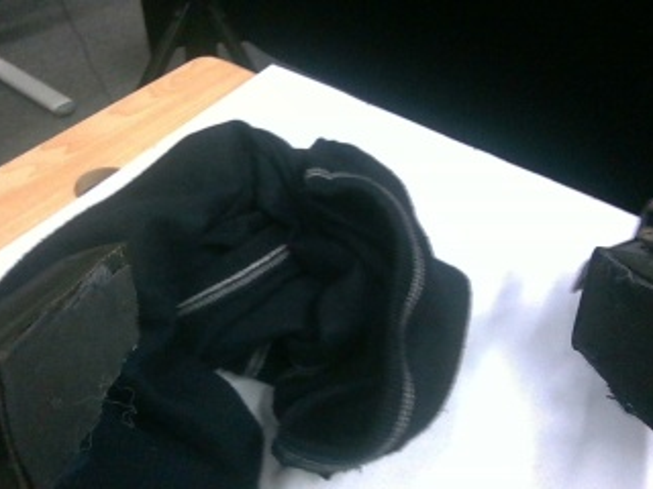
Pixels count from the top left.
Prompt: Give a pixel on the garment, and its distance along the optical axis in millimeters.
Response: (311, 253), 244 mm

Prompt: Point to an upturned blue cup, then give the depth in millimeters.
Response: No upturned blue cup visible.

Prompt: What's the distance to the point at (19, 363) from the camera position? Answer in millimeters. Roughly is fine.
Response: 57 mm.

